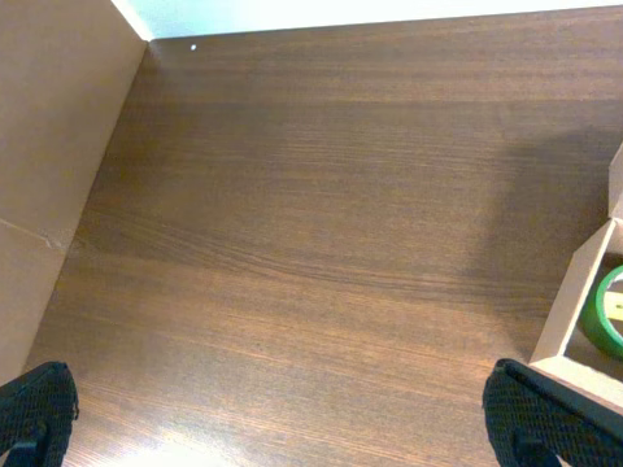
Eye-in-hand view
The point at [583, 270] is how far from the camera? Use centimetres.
approximately 40.9 cm
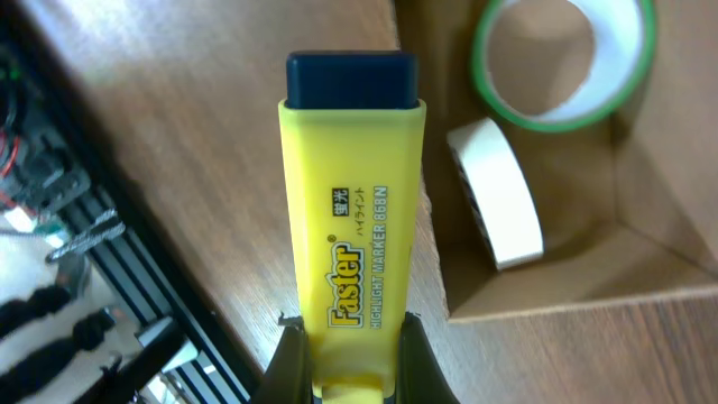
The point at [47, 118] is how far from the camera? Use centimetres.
approximately 28.6 cm
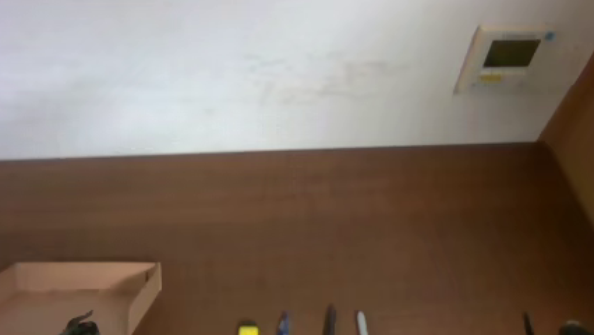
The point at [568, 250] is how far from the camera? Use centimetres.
approximately 71.9 cm
